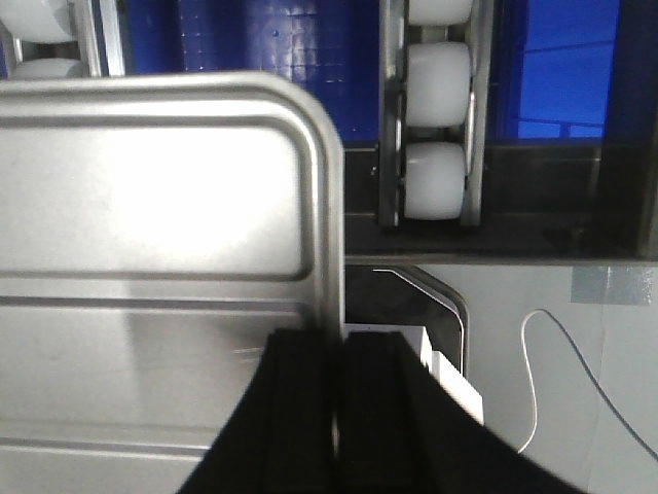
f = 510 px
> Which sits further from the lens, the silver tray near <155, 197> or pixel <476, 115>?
Pixel <476, 115>.
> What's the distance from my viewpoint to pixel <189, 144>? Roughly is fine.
Around 11 centimetres.
